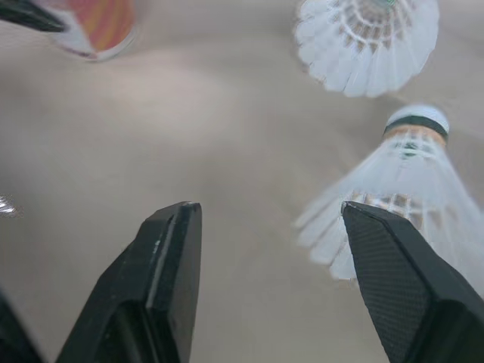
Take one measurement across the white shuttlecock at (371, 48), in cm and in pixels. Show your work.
Actual size ≈ 7.6 cm
Edge pixels: (299, 48), (433, 48)
Size in pixels = 433 - 299 = 134 px
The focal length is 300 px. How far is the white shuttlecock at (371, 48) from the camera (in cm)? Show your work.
Distance = focal length * actual size / size in pixels = 300 * 7.6 / 134 = 17.0 cm
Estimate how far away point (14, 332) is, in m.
0.144
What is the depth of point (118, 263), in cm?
6.3
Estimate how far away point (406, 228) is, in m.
0.075
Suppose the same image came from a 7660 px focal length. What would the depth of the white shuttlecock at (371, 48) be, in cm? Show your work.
Distance = focal length * actual size / size in pixels = 7660 * 7.6 / 134 = 434.4 cm
